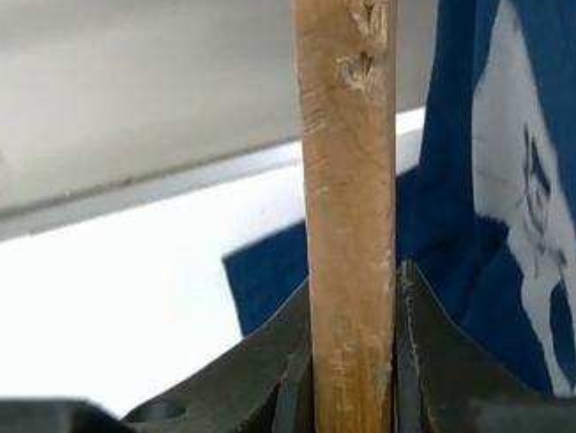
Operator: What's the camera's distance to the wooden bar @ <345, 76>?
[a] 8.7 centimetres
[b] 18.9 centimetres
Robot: a
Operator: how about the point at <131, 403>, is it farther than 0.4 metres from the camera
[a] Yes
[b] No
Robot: a
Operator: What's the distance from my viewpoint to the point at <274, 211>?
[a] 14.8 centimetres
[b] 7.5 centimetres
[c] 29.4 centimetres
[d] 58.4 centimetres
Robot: d
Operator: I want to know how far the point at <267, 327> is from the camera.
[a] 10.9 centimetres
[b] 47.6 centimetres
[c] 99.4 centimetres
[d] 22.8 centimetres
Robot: a
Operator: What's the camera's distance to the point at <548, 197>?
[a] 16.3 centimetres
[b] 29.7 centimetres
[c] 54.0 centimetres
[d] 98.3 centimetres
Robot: b
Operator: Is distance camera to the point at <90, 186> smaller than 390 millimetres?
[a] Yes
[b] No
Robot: b
